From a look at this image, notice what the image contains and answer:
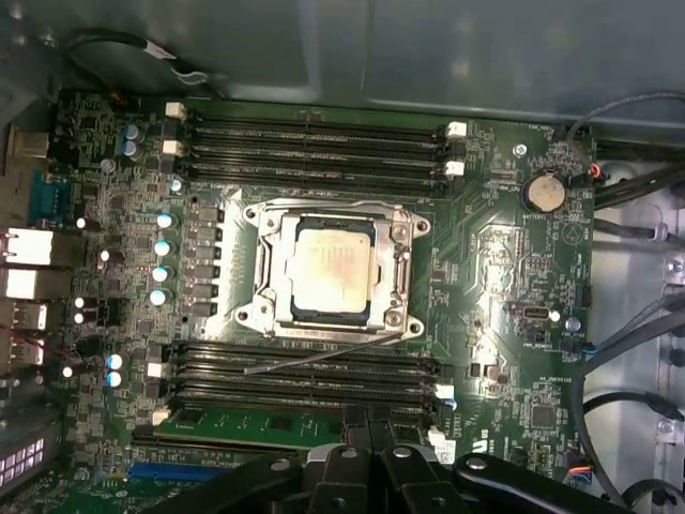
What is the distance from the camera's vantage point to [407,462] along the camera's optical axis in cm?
10.9

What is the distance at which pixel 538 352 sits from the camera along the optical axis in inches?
9.18

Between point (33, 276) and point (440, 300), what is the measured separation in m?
0.207

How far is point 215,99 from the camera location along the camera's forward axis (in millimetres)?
236

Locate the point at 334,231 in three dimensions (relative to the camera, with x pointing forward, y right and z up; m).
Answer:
(0.226, -0.003, 0.016)

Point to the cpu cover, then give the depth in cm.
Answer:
(398, 281), 22.7 cm

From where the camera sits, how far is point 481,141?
0.236 meters

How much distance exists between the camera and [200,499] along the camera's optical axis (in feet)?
0.294

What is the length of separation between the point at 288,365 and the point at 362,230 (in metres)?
0.083

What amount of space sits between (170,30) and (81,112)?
0.307 ft

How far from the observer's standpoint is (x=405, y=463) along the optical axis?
0.356 feet

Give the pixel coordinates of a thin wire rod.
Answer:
(289, 364)

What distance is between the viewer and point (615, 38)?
0.156 metres

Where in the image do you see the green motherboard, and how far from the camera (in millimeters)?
(503, 258), 234 millimeters

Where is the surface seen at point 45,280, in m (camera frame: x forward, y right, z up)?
(0.211, -0.148, -0.009)

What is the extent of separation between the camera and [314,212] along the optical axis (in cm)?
23.2

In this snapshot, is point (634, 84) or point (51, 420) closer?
point (634, 84)

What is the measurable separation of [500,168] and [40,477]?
29.1cm
